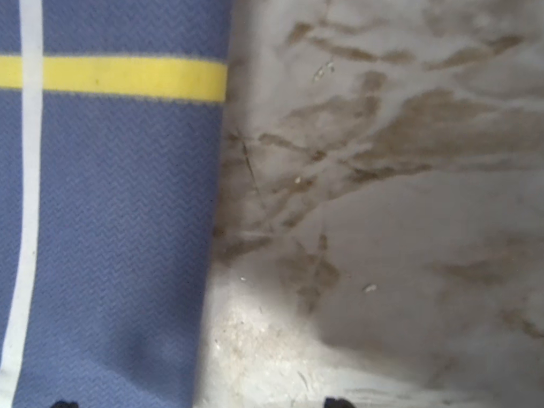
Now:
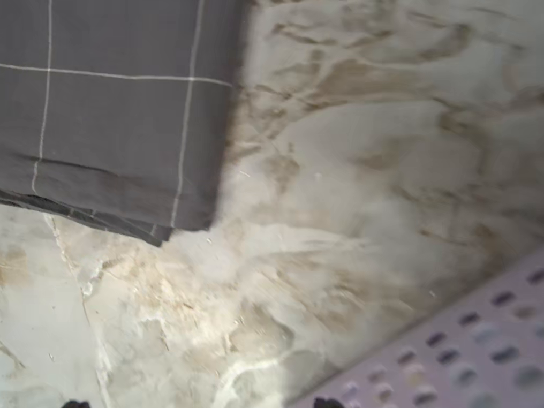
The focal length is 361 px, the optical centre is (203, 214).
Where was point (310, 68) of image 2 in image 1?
[360, 105]
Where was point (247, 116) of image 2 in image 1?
[247, 188]
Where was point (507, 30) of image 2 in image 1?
out of view
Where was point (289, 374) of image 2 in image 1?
out of view
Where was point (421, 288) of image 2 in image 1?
out of view
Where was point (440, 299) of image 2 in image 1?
out of view
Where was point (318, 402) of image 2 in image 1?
on the gripper
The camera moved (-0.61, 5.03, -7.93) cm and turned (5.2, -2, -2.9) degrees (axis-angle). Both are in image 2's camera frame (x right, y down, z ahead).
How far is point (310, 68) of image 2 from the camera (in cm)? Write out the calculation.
Match in image 1: (360, 105)
Lens distortion: small, but non-square pixels can throw off triangulation
Estimated depth ≈ 17.6 cm
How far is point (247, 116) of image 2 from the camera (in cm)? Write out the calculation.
Match in image 1: (247, 188)
Lens distortion: small, but non-square pixels can throw off triangulation
Estimated depth ≈ 18.8 cm
